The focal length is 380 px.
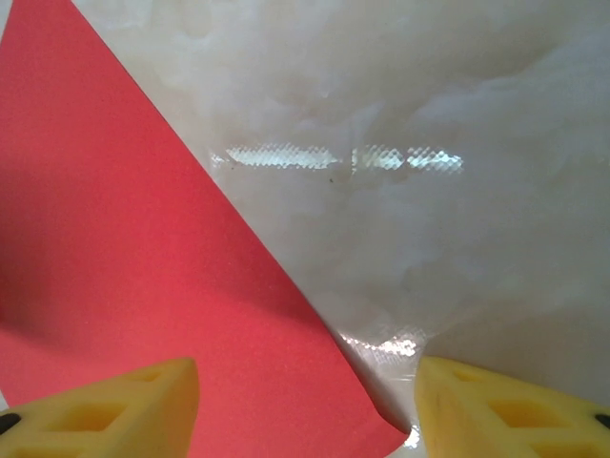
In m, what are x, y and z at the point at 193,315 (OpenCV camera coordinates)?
(-0.036, 0.027, 0.122)

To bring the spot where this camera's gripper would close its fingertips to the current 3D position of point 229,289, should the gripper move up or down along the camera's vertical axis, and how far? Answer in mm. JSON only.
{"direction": "up", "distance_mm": 18}

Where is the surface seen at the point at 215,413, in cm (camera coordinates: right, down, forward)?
(-3.1, 6.2, 12.8)

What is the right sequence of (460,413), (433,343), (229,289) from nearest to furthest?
(460,413), (433,343), (229,289)

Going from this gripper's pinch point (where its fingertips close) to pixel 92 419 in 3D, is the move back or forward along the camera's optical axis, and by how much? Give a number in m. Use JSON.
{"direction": "back", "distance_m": 0.022}

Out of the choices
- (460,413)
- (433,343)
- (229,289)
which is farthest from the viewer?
(229,289)

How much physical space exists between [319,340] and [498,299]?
0.152ft

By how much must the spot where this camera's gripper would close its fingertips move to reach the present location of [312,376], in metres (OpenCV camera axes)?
(0.001, 0.005, 0.013)

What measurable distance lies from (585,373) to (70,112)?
162 millimetres

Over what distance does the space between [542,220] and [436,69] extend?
0.04 meters

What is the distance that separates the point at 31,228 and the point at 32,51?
0.222ft

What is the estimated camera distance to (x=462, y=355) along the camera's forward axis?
8.6 cm

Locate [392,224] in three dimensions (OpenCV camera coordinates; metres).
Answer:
(0.020, -0.002, 0.087)

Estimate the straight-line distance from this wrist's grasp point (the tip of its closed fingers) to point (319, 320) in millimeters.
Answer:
15

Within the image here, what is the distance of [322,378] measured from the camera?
0.10 m

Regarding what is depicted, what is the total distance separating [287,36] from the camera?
0.09 metres

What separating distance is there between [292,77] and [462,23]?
38mm

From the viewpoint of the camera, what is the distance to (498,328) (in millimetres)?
82

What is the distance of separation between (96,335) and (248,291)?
8.1cm

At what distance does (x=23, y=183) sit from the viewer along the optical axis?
0.15 meters

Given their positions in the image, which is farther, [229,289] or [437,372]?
[229,289]

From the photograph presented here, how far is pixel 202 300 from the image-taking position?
0.388ft

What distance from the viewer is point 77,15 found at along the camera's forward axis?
11.4 cm

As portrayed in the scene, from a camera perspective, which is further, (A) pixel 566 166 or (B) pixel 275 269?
(B) pixel 275 269

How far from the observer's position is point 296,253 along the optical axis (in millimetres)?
99

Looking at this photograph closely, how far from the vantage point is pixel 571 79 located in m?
0.07

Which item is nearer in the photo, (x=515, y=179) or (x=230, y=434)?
(x=515, y=179)
